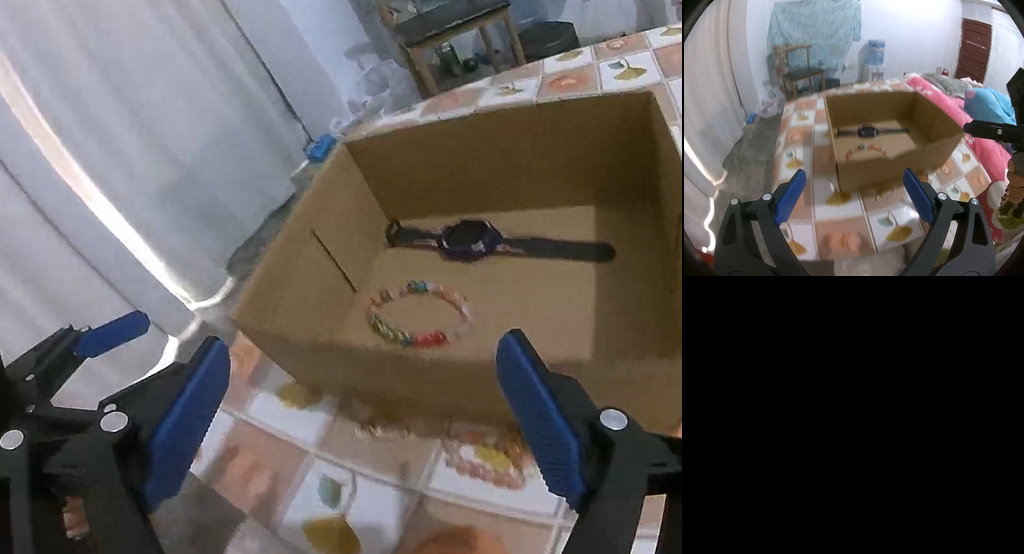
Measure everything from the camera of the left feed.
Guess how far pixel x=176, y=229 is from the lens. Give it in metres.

about 1.368 metres

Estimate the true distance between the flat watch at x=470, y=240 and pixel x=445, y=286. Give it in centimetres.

about 4.7 centimetres

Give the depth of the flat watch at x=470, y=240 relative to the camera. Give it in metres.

about 0.346 metres

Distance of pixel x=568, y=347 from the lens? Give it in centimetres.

about 24.7 centimetres

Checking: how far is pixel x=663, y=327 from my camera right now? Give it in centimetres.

about 20.9 centimetres

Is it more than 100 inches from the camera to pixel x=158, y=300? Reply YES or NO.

NO

